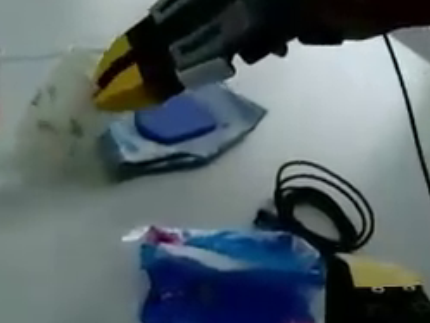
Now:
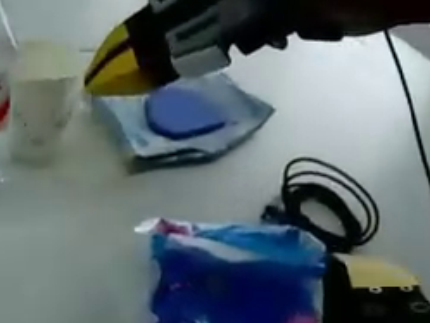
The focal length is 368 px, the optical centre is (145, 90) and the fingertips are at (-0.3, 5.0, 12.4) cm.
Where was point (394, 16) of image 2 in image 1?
[394, 19]
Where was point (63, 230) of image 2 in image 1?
[51, 240]
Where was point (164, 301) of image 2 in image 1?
[155, 311]
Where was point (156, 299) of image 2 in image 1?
[146, 309]
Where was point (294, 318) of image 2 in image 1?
out of view
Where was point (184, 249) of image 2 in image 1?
[174, 259]
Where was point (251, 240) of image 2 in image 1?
[242, 248]
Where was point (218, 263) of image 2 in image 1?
[209, 272]
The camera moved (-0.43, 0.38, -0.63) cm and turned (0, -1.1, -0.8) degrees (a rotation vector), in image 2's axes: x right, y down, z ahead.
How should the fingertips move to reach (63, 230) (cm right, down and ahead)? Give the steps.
Same point in image 1: (51, 240)
Lens distortion: too large to triangulate
Depth by eye ≈ 25.2 cm
Right of the camera ≈ -6.1 cm
Down from the camera ≈ 10.3 cm
Offset = (right, down, depth) − fingertips = (-6.1, 10.3, 25.2) − (-0.3, 5.0, 12.4) = (-5.8, 5.3, 12.8) cm
Is that point where the fingertips would close? no
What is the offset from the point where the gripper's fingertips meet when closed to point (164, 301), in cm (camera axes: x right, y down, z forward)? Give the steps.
Same point in image 1: (155, 311)
Lens distortion: too large to triangulate
Depth by eye ≈ 20.1 cm
Right of the camera ≈ 1.2 cm
Down from the camera ≈ 13.0 cm
Offset = (right, down, depth) − fingertips = (1.2, 13.0, 20.1) − (-0.3, 5.0, 12.4) = (1.5, 8.0, 7.7) cm
Is that point where the fingertips would close? no
